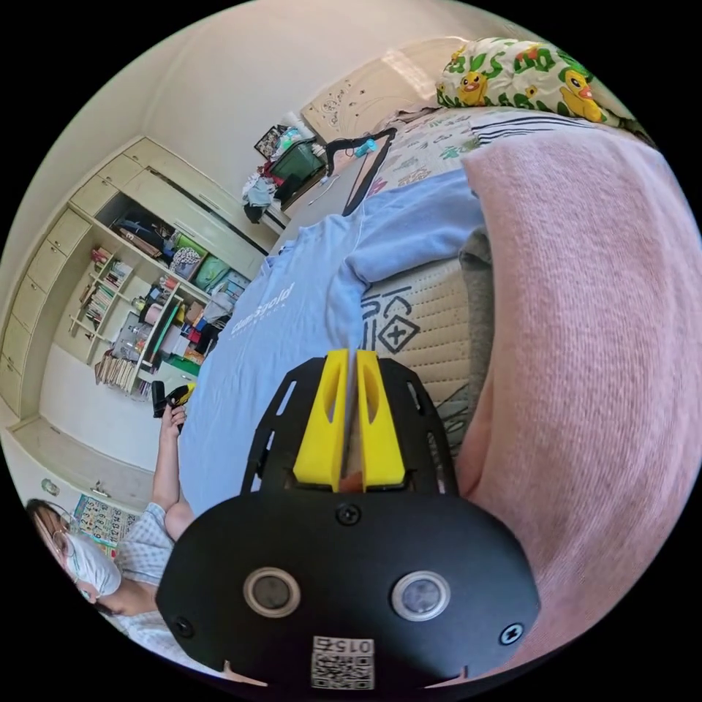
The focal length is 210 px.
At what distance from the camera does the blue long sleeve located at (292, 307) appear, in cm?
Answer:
~35.2 centimetres
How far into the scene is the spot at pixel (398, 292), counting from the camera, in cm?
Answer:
~22.8 centimetres
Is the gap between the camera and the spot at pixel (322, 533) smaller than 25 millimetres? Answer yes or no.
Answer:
no
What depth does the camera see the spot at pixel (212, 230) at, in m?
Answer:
~2.139 metres
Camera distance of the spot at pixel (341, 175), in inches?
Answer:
~35.3 inches
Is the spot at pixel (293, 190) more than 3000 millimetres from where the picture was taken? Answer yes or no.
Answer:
no
